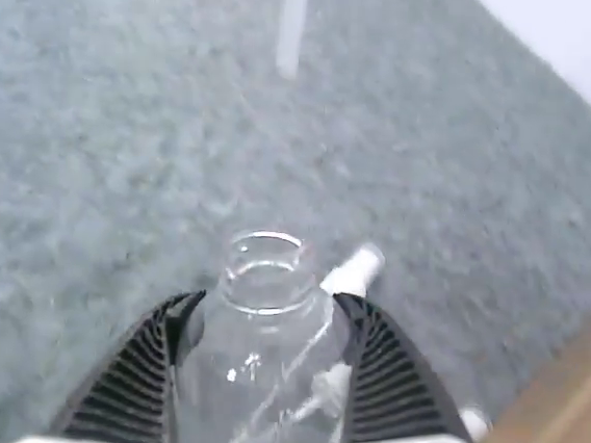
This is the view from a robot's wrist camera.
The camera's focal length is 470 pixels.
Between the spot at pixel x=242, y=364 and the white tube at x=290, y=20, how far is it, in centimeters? The distance is about 29.2 cm.
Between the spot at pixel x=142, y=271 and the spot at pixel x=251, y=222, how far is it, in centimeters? The distance is about 6.4 cm.
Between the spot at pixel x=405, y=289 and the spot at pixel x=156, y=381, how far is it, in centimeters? The distance is about 19.4 cm.
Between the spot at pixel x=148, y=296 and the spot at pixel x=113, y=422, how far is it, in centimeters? The distance is about 15.1 cm.
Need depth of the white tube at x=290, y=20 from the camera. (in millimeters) The camera is 348 mm from the white tube at x=290, y=20.
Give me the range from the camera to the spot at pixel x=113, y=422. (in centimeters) Close to 8.1 cm.
